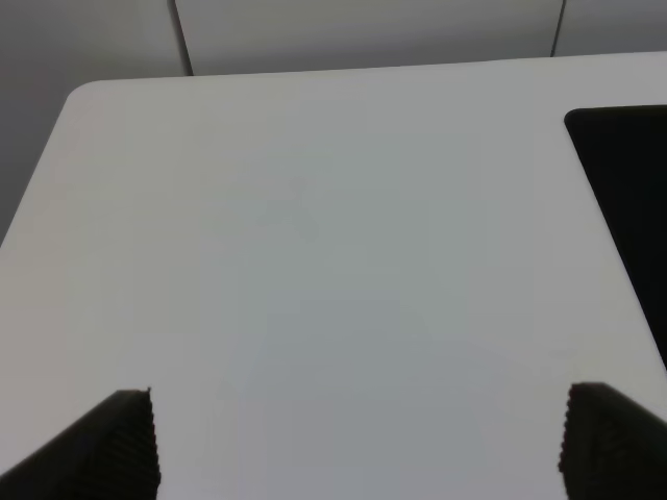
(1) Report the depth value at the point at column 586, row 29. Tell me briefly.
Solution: Around 24.1 in.
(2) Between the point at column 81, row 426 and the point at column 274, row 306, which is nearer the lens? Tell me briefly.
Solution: The nearer one is the point at column 81, row 426.
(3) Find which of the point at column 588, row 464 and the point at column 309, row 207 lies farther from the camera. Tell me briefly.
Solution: The point at column 309, row 207 is the more distant one.
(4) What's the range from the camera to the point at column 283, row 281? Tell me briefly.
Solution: Approximately 15.7 in.
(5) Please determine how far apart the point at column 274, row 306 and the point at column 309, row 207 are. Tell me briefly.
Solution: Best guess: 3.5 in.
